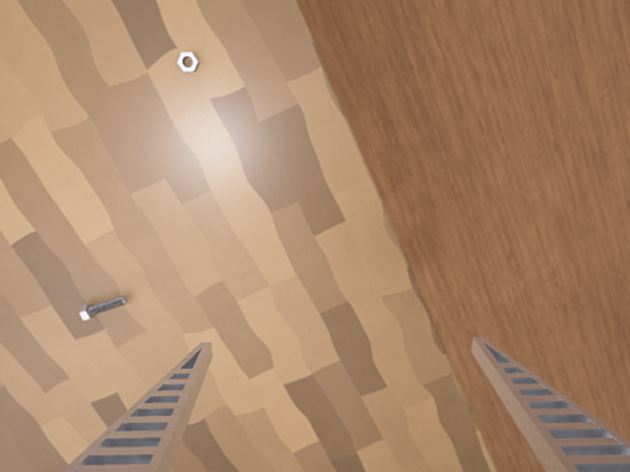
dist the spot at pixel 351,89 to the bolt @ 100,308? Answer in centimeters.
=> 91.7cm
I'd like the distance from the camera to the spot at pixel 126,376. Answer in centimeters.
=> 39.0cm
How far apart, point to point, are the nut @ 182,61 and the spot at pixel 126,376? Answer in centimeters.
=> 28.9cm
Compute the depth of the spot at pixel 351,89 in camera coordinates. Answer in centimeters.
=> 110.0cm
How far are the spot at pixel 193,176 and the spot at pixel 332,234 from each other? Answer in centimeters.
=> 12.5cm
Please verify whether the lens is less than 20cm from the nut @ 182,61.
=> no
